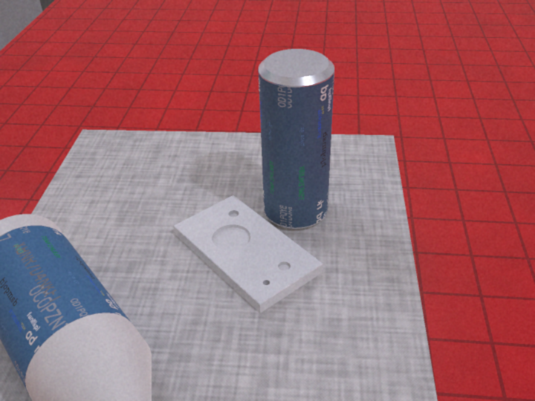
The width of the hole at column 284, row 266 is 9 millimeters.
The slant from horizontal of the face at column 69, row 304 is 9°.
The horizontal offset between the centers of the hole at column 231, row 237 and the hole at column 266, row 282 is 56 millimeters.
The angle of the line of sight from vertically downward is 51°.
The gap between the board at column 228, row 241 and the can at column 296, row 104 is 5 millimeters.
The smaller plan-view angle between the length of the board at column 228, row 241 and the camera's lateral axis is 50°.
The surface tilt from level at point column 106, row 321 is 30°.
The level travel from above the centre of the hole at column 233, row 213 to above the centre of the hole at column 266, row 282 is 82 millimeters.
